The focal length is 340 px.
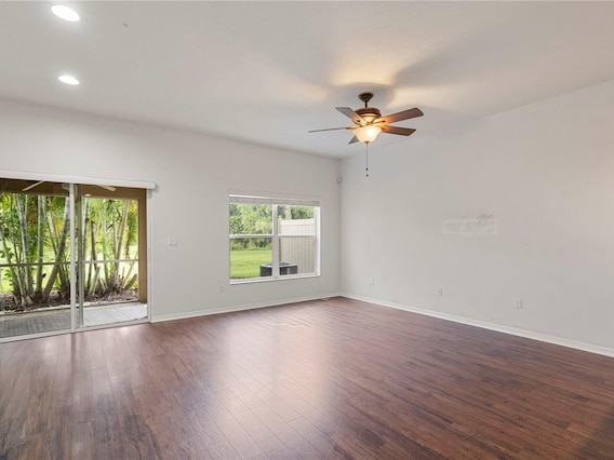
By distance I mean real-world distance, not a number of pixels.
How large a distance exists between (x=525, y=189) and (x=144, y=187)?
16.7 ft

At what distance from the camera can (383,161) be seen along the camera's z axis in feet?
20.2

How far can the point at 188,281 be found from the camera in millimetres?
5350

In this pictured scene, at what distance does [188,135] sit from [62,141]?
1624 mm

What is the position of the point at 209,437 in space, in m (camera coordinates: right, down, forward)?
(-0.62, 1.33, 2.21)

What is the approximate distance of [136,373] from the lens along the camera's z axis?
324 cm

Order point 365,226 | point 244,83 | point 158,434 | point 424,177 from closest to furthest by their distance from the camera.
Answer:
point 158,434, point 244,83, point 424,177, point 365,226

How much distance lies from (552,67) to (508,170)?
1.42m

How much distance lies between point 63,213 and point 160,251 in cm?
129

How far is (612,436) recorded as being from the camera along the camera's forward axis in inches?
85.3

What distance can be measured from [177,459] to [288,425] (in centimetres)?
70

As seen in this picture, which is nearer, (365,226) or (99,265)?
(99,265)

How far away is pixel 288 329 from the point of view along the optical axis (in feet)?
15.2

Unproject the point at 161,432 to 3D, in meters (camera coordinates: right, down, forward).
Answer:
(-0.95, 1.33, 2.27)

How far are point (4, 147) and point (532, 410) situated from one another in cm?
590

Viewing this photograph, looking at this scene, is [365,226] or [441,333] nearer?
[441,333]

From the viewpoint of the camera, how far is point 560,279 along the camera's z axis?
394 centimetres

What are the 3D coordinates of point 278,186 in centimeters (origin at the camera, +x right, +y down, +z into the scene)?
(-52, -80, 628)

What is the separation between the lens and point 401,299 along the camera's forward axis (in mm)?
5823

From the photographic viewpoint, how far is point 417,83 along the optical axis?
359cm

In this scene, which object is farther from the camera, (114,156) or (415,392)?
(114,156)

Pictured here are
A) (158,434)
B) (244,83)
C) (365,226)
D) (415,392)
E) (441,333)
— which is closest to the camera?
(158,434)

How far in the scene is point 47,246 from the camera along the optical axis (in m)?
4.53
